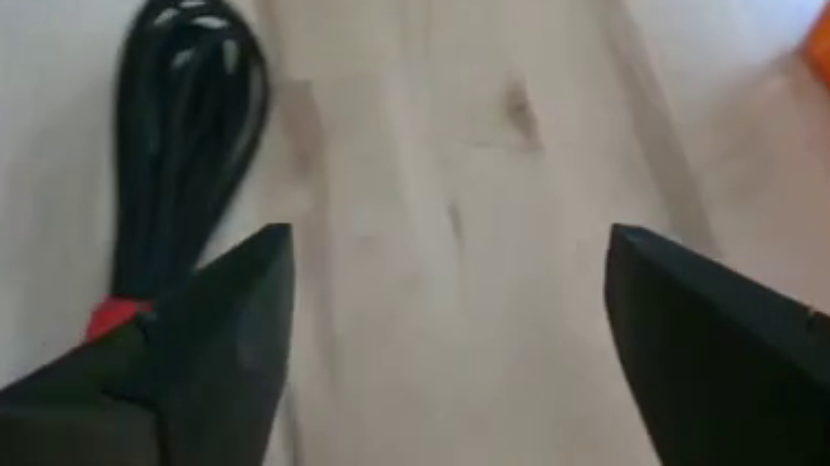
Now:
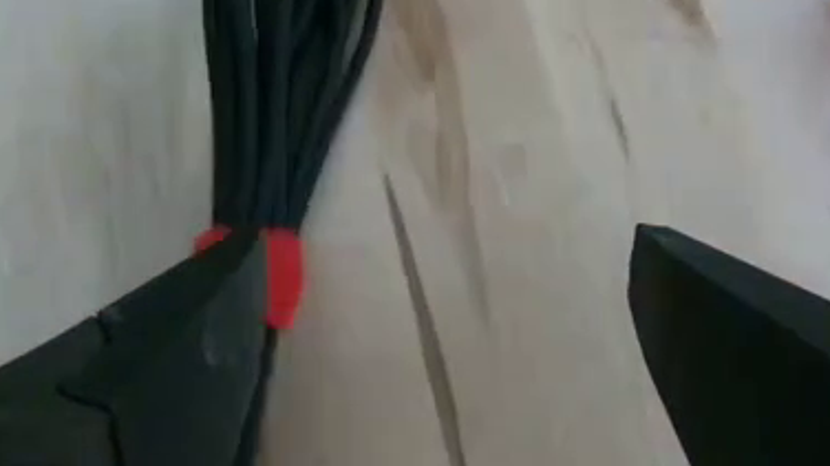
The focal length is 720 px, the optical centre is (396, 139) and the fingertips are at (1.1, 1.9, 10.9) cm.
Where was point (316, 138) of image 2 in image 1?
[203, 225]
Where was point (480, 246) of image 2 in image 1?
[334, 320]
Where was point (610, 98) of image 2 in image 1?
[451, 198]
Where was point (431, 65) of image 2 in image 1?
[307, 164]
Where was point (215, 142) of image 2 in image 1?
[118, 228]
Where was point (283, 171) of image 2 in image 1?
[170, 254]
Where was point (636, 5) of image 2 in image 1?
[481, 119]
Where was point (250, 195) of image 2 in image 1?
[141, 272]
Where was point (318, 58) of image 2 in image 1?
[211, 159]
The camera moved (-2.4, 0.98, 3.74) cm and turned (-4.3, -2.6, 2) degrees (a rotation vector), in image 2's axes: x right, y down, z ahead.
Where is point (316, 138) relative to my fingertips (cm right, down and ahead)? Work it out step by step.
In image 1: (203, 225)
Lens distortion: small
With the camera's turn undone = (203, 225) rotated by (4.3, 2.6, -2) degrees = (241, 176)
Parallax in x = 241 − 316 = -75 px
Pixels from centre = 241 − 396 = -155 px
Depth = (focal length × move right − pixels from centre × move ahead) ÷ parallax = (720 × (-2.4) − (-155) × 3.74) ÷ (-75) = (-1728 − (-579.7)) ÷ (-75) = -1148.3 ÷ (-75) = 15.3 cm
Right of the camera = (x − centre x) × depth ÷ focal length = (316 − 396) × 15.3 ÷ 720 = -1.7 cm
Down from the camera = (y − centre y) × depth ÷ focal length = (138 − 139) × 15.3 ÷ 720 = 0.0 cm
From the fingertips = (right, down, depth) − fingertips = (-1.7, 0.0, 15.3) − (1.1, 1.9, 10.9) = (-2.8, -1.9, 4.4) cm
Is that point where the fingertips would close? no
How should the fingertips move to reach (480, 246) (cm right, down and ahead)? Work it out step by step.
In image 1: (334, 320)
Lens distortion: small
With the camera's turn undone = (334, 320) rotated by (4.3, 2.6, -2) degrees = (373, 265)
Parallax in x = 373 − 480 = -107 px
Pixels from centre = 373 − 396 = -23 px
Depth = (focal length × move right − pixels from centre × move ahead) ÷ parallax = (720 × (-2.4) − (-23) × 3.74) ÷ (-107) = (-1728 − (-86.02)) ÷ (-107) = -1641.98 ÷ (-107) = 15.3 cm
Right of the camera = (x − centre x) × depth ÷ focal length = (480 − 396) × 15.3 ÷ 720 = 1.8 cm
Down from the camera = (y − centre y) × depth ÷ focal length = (246 − 139) × 15.3 ÷ 720 = 2.3 cm
From the fingertips = (right, down, depth) − fingertips = (1.8, 2.3, 15.3) − (1.1, 1.9, 10.9) = (0.7, 0.4, 4.4) cm
Is that point where the fingertips would close? no
